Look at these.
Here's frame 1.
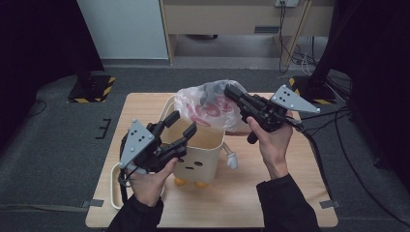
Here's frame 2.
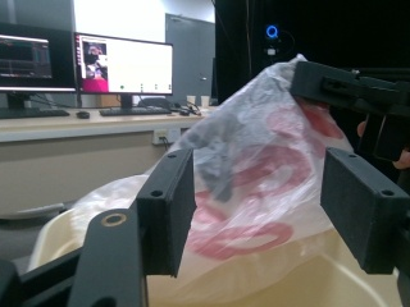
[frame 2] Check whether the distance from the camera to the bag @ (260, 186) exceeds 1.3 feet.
No
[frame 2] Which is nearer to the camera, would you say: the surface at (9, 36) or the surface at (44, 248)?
The surface at (44, 248)
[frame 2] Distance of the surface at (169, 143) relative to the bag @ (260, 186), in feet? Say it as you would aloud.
Five feet
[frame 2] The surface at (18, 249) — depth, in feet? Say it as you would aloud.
Five feet
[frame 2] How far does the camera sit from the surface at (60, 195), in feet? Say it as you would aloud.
Five feet
